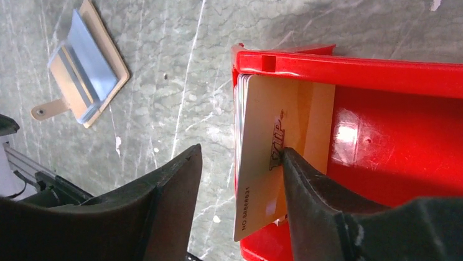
### Determine how far the end effector tips are from the tan-orange credit card. Answer in a sentence.
The tan-orange credit card is 36 millimetres away.

